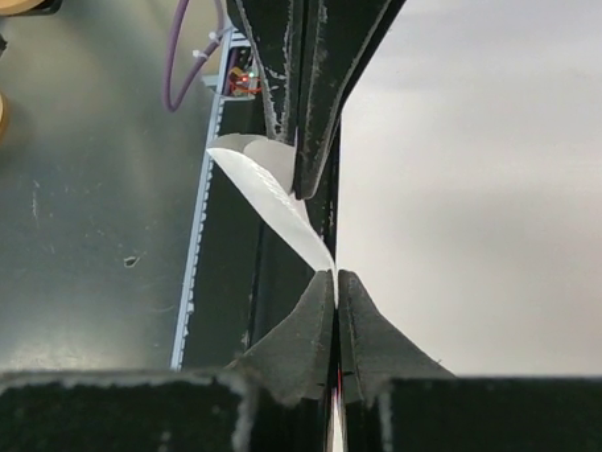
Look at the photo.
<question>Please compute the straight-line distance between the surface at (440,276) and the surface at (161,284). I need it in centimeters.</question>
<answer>25.6 centimeters</answer>
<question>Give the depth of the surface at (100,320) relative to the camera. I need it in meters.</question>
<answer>0.495 meters</answer>
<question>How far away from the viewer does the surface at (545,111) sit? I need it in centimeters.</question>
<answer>46.7 centimeters</answer>
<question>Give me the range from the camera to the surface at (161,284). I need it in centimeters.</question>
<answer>49.4 centimeters</answer>
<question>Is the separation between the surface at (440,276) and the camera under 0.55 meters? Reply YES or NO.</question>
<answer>YES</answer>
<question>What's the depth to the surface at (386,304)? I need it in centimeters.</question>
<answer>44.0 centimeters</answer>
